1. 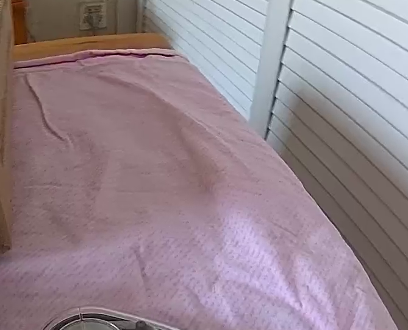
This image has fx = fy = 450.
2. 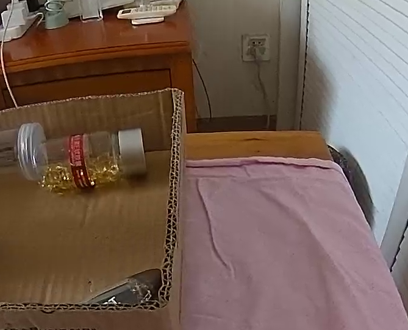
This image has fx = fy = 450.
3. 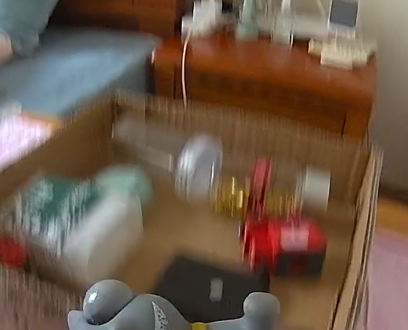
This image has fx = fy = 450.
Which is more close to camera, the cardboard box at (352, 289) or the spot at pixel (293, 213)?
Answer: cardboard box at (352, 289)
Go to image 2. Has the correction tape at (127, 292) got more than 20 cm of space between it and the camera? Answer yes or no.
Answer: Yes
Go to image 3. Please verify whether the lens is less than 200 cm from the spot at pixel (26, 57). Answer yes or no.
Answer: Yes
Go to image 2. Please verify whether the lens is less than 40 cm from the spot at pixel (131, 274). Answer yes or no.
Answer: Yes
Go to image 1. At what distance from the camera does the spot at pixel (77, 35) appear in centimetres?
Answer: 128.4
